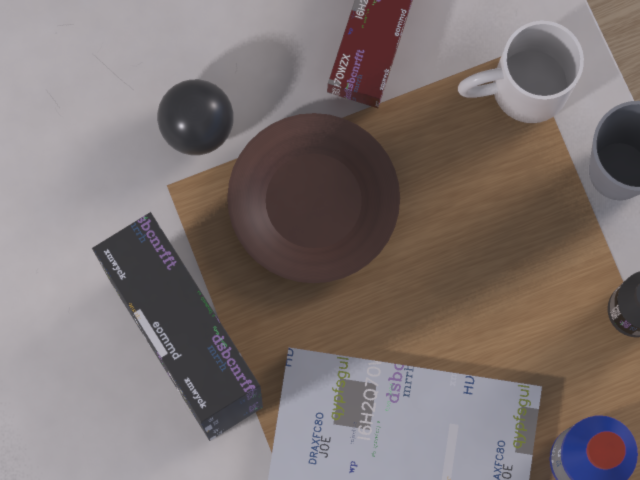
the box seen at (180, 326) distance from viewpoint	1.7 m.
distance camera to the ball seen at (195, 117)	1.9 m.
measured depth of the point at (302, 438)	1.9 m.
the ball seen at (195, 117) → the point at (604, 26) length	1.1 m.
